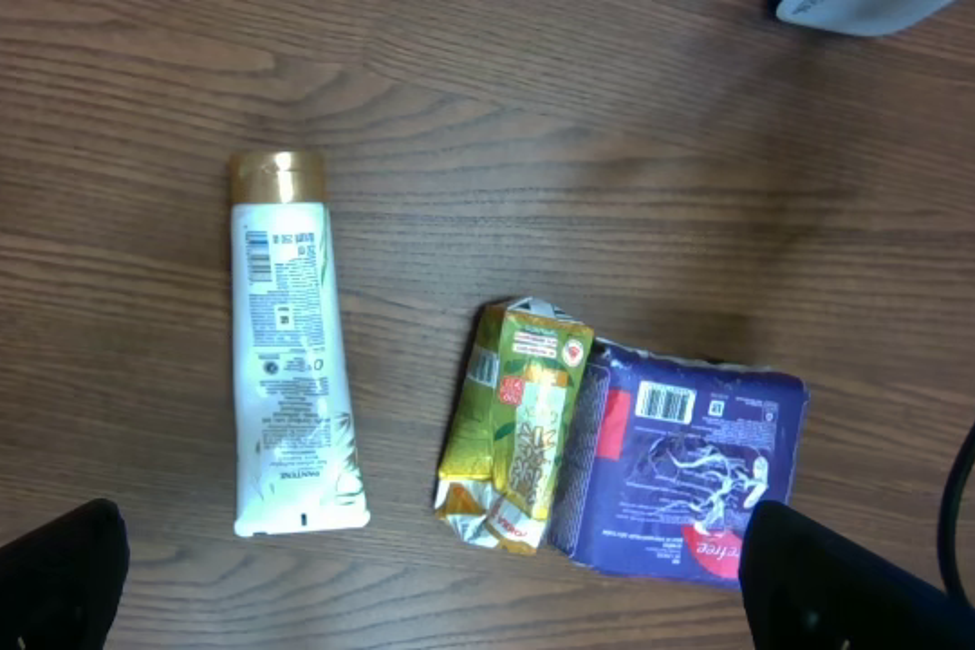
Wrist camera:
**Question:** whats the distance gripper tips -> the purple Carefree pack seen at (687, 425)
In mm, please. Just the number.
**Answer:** 264

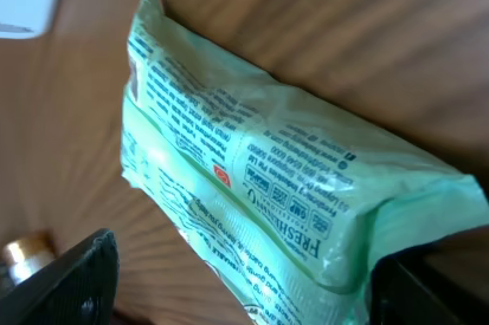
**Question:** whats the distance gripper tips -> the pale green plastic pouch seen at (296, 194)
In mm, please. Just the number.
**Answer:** 22

